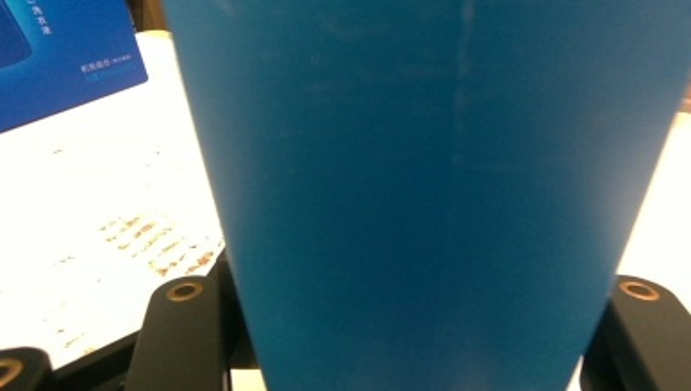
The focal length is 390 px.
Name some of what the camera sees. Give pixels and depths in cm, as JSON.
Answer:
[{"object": "bottle", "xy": [440, 190], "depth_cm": 4.3}]

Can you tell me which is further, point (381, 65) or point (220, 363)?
point (220, 363)

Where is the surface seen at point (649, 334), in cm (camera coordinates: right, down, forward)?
(5.0, 2.3, 6.3)

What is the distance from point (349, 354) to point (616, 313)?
0.049 metres

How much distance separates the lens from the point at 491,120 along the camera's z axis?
0.039 m

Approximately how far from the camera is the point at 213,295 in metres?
0.077

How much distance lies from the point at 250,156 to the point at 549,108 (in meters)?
0.032

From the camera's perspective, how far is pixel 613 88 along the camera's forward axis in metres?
0.038

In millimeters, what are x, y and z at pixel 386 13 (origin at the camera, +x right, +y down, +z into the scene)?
(4, -16, 35)

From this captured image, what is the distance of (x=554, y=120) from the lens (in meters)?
0.039

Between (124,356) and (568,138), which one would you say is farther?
(124,356)

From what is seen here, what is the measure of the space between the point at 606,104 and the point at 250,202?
1.62 inches

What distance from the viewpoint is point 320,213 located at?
47mm

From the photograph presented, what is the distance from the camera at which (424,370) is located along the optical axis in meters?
0.060

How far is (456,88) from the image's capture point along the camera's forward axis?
0.122ft

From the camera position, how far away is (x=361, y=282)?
51 mm

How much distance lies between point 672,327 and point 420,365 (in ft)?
0.147
